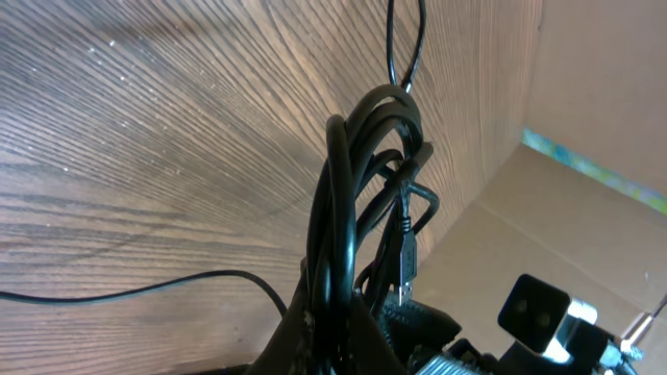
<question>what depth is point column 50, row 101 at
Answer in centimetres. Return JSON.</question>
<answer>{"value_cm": 17.7}</answer>
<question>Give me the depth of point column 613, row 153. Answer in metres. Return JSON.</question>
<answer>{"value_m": 0.748}</answer>
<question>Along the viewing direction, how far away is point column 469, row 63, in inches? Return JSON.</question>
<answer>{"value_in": 18.7}</answer>
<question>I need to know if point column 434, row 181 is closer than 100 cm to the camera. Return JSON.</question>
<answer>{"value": true}</answer>
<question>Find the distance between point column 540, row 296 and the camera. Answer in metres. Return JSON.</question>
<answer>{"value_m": 0.203}</answer>
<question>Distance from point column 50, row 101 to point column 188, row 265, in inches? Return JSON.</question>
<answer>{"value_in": 7.2}</answer>
